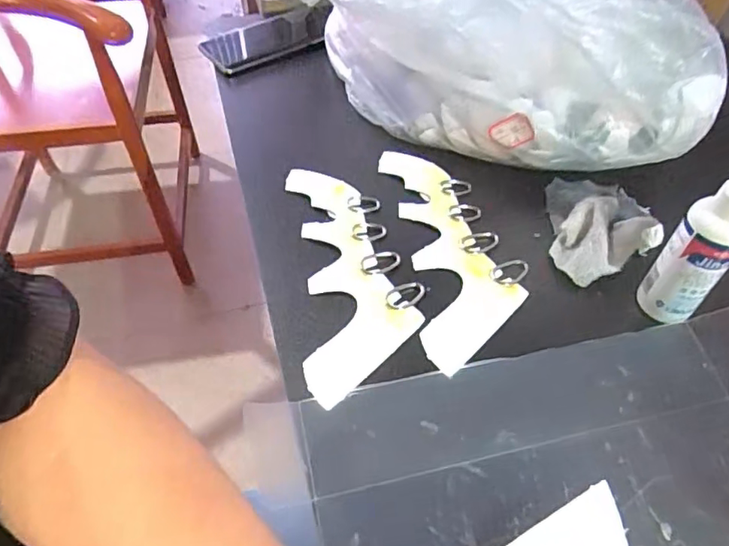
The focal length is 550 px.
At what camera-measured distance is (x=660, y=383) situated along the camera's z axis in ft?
1.157

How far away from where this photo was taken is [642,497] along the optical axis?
1.011ft

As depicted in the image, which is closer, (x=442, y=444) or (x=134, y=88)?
(x=442, y=444)

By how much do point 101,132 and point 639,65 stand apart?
92.6 cm

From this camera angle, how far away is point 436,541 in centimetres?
29.6

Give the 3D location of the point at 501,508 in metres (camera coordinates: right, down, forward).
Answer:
(0.077, 0.132, 0.307)

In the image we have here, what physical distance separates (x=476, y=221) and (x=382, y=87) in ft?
0.582

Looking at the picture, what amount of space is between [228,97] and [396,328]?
33.7 centimetres

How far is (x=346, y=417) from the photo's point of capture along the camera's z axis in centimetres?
33.3

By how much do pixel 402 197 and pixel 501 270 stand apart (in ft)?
0.361

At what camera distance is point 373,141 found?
1.709 feet

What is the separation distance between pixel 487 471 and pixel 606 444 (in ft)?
0.252

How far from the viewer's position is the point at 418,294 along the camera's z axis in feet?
1.320

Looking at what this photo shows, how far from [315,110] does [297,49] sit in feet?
0.382

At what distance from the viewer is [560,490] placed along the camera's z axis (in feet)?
1.020

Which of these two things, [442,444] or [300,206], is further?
[300,206]

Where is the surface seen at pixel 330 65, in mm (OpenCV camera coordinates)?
(-37, -224, 595)

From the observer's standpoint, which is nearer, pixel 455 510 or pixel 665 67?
pixel 455 510

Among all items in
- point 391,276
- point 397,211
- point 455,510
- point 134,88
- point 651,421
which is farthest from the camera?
point 134,88

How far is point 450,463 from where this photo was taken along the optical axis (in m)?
0.323

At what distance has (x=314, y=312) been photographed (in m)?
0.397

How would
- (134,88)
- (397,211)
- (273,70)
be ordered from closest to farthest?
(397,211) → (273,70) → (134,88)

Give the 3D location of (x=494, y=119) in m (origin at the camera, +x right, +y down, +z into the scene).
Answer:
(0.106, -0.124, 0.441)
